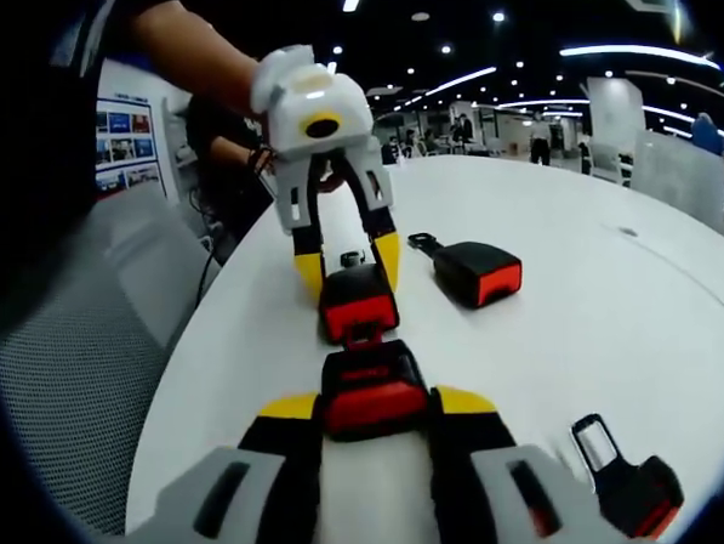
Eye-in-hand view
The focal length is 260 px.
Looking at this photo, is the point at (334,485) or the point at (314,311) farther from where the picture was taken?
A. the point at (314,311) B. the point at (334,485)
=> A
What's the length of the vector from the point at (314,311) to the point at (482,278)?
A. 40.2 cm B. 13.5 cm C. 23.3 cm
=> B
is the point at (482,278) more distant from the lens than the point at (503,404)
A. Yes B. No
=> A
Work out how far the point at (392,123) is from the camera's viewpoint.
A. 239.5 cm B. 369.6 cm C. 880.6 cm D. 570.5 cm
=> D
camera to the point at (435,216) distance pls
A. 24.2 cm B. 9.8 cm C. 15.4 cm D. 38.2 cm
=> D
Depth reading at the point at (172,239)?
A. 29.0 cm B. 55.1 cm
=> A
